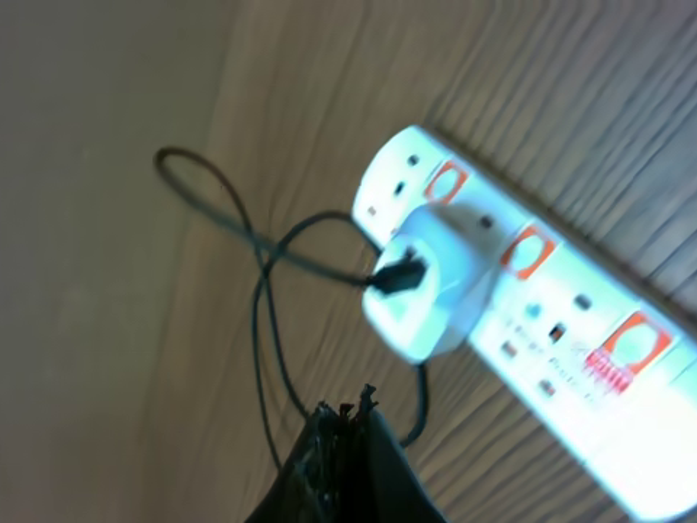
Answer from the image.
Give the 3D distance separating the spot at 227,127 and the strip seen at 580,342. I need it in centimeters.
I'd say 37cm.
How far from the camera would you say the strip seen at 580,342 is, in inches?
The camera is 7in from the strip seen at 580,342.
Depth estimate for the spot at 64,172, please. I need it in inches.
Approximately 17in.
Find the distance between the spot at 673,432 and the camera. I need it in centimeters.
Somewhere near 16cm.
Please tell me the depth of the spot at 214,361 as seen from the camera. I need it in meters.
Close to 0.53m.
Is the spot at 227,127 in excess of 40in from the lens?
No.
